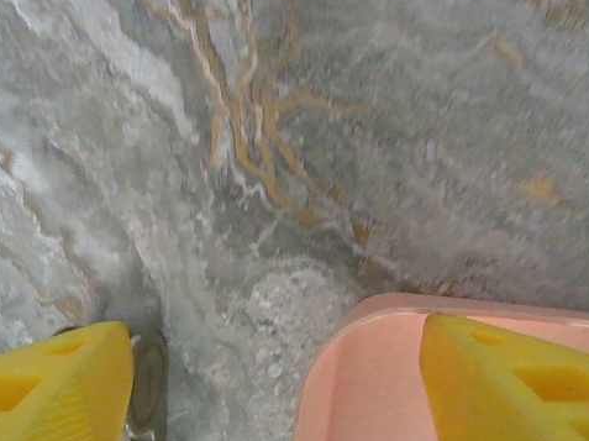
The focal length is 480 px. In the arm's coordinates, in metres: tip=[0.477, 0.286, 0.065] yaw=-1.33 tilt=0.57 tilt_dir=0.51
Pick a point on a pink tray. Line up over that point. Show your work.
Pink tray: at (363, 404)
Going straight down, the gripper lands at: (302, 298)
Gap right in the picture ≈ 0.017 m
Gap up in the picture ≈ -0.029 m
Picture right, in the arm's axes = (cos(yaw), sin(yaw)) = (cos(-1.33), sin(-1.33)) = (0.238, -0.971)
Picture up, in the arm's axes = (-sin(yaw), cos(yaw)) = (0.971, 0.238)
Move = gap right * picture right + gap up * picture up = 0.017 * (0.238, -0.971) + (-0.029) * (0.971, 0.238) = (-0.024, -0.023) m
Goal = tip + move = (0.477, 0.286) + (-0.024, -0.023) = (0.453, 0.263) m
Length of the move = sqrt((-0.024)^2 + (-0.023)^2) = 0.033 m
Lined up to begin with (within 0.02 m)? 0.033 >= 0.02, so no
